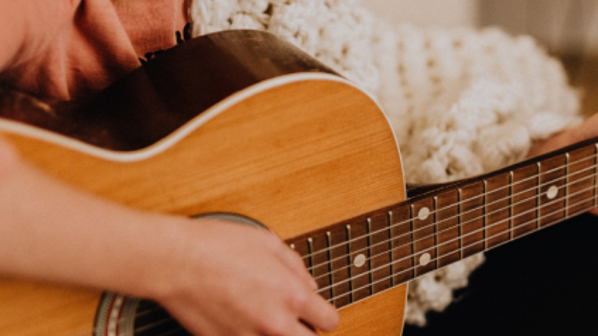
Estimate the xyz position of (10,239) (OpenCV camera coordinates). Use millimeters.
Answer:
(-181, 45, 488)

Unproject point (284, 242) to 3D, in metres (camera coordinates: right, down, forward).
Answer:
(-0.01, 0.06, 0.65)

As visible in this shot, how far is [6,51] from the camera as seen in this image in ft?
1.84

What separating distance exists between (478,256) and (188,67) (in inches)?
16.3

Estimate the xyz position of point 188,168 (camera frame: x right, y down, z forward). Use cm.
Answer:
(-9, 0, 61)

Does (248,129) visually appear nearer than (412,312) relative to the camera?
Yes

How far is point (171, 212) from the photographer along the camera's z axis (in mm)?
606

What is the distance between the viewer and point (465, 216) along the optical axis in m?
0.72

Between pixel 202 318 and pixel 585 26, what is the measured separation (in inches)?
92.1

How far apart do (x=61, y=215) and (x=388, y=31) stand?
757mm

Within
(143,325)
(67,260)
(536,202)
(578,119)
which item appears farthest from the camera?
(578,119)

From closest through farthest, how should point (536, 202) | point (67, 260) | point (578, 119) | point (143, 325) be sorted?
point (67, 260) → point (143, 325) → point (536, 202) → point (578, 119)

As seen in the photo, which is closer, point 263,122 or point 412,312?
point 263,122

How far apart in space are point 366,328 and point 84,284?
296 millimetres

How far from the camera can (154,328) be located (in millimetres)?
627

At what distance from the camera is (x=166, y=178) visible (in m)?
0.60

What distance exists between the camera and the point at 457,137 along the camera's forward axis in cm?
88

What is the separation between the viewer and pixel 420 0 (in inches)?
67.9

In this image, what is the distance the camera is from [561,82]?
114 centimetres

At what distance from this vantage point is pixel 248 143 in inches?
24.7

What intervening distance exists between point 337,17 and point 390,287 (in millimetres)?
332

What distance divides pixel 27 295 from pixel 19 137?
0.39ft

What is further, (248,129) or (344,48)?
(344,48)
